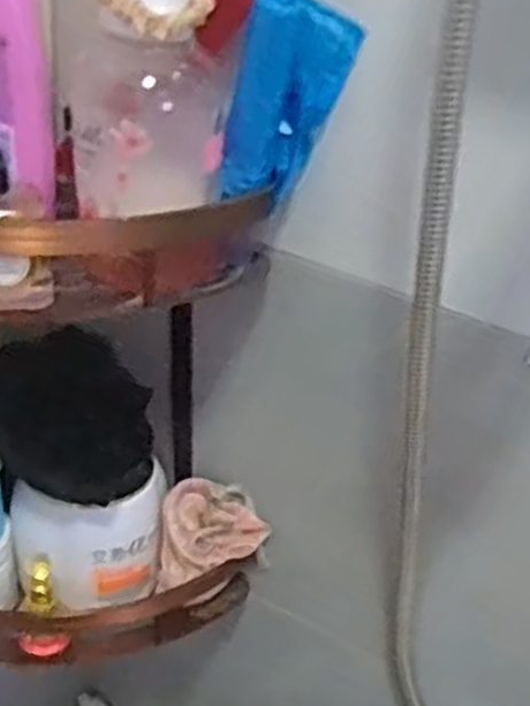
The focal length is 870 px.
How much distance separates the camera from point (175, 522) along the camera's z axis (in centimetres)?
63.4

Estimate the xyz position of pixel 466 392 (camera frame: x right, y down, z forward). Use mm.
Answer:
(130, 27, 568)

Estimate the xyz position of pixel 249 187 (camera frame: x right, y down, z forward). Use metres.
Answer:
(-0.008, -0.089, 0.526)

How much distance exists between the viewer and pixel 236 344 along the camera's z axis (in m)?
0.635

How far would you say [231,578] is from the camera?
673 millimetres

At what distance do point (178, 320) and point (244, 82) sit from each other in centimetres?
20.6

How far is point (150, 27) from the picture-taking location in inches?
18.27

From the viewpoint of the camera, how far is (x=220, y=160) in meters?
0.511

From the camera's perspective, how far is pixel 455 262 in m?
0.500

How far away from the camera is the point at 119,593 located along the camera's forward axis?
2.133 ft

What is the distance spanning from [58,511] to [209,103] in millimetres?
295

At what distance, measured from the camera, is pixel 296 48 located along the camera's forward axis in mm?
498

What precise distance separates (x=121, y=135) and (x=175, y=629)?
36.7 cm

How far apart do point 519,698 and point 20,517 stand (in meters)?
0.425

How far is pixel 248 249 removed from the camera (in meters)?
0.561

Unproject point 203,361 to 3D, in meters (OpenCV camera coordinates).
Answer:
(-0.045, 0.009, 0.655)

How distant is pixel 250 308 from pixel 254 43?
0.572 ft
